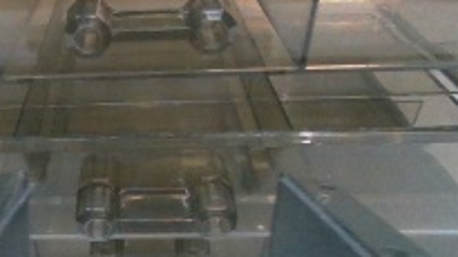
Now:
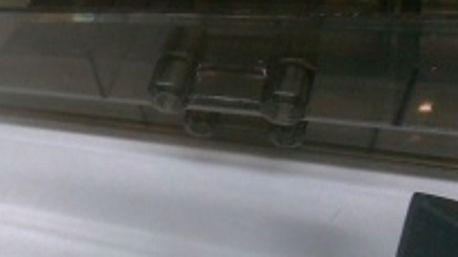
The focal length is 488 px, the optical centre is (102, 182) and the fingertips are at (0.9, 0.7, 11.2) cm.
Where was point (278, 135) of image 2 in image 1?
out of view
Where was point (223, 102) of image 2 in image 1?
[154, 224]
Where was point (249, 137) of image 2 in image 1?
out of view
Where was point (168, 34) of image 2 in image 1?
[83, 163]
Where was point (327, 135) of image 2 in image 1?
[228, 254]
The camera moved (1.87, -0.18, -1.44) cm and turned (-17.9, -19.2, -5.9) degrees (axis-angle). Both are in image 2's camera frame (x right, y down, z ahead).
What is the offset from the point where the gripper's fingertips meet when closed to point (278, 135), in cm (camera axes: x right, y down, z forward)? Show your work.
Match in image 1: out of view, so can't triangulate
Estimated depth ≈ 14.4 cm
Right of the camera = (x − centre x) × depth / focal length = (278 − 102) × 14.4 / 488 = 5.2 cm
Down from the camera = (y − centre y) × depth / focal length = (135 − 182) × 14.4 / 488 = -1.4 cm
Offset = (right, down, depth) − fingertips = (5.2, -1.4, 14.4) − (0.9, 0.7, 11.2) = (4.3, -2.1, 3.2) cm
Would the fingertips close on that exact spot? no
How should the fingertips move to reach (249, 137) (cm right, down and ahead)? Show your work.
Match in image 1: out of view, so can't triangulate
Estimated depth ≈ 15.4 cm
Right of the camera = (x − centre x) × depth / focal length = (249 − 102) × 15.4 / 488 = 4.6 cm
Down from the camera = (y − centre y) × depth / focal length = (137 − 182) × 15.4 / 488 = -1.4 cm
Offset = (right, down, depth) − fingertips = (4.6, -1.4, 15.4) − (0.9, 0.7, 11.2) = (3.7, -2.1, 4.2) cm
Would the fingertips close on that exact spot? no
